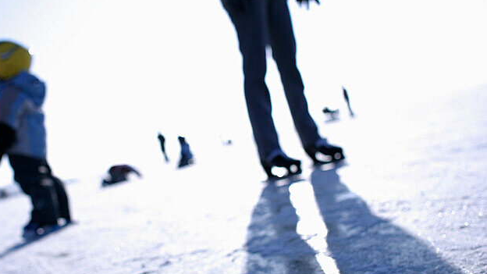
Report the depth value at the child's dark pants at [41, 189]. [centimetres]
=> Depth: 267.3 centimetres.
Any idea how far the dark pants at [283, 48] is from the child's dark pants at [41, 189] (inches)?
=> Straight line: 58.5 inches.
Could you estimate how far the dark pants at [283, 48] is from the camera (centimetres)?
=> It's about 242.3 centimetres away.
